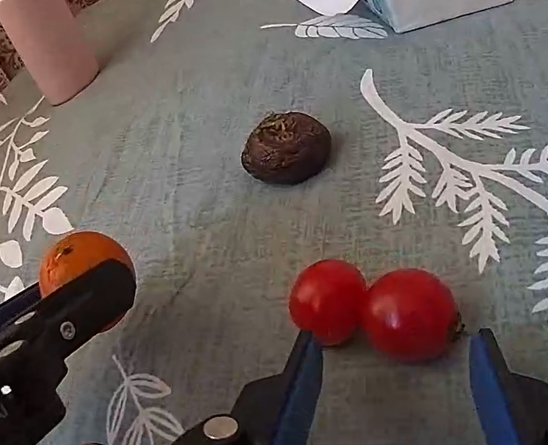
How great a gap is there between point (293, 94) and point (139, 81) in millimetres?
156

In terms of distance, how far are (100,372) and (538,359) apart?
0.556 ft

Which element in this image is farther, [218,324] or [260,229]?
[260,229]

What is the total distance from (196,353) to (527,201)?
0.141 m

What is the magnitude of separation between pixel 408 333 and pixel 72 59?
40.0cm

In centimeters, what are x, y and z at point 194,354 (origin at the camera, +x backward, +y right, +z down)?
(-16.7, -3.2, 4.9)

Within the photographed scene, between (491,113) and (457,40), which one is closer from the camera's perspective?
(491,113)

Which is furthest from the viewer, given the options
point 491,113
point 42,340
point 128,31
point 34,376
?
point 128,31

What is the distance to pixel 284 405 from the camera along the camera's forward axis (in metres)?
0.089

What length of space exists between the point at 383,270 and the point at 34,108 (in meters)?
0.420

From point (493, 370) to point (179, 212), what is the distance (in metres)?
0.169

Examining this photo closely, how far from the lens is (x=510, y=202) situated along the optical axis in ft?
0.511

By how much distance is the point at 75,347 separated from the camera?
0.410ft

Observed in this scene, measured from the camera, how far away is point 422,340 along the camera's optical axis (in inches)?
4.79

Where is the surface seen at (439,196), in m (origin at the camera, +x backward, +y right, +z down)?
(-0.170, 0.065, -0.011)

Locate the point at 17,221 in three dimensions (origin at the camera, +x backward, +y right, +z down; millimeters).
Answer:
(-285, -185, -1)

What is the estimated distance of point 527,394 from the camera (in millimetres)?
78

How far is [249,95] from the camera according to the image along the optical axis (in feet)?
0.872

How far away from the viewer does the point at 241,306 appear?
17.4cm

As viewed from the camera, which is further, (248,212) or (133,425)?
(248,212)

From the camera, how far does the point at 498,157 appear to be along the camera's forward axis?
17.4 centimetres

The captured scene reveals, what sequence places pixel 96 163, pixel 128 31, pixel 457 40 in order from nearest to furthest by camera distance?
1. pixel 457 40
2. pixel 96 163
3. pixel 128 31

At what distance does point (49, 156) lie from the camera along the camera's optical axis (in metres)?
0.321
